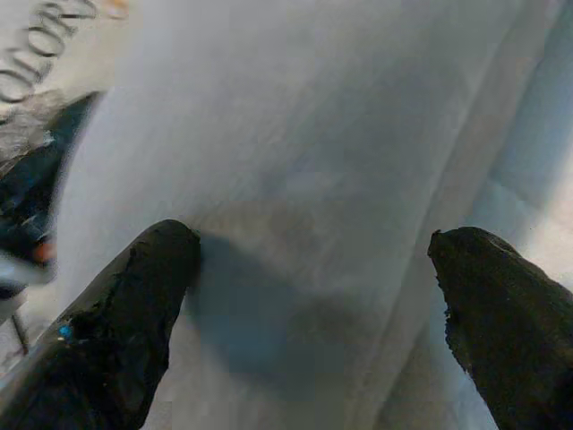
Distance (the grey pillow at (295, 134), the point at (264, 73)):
24 millimeters.
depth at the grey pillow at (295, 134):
104 millimeters.
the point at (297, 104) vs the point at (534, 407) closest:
The point at (534, 407).
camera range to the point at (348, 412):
97 millimeters.
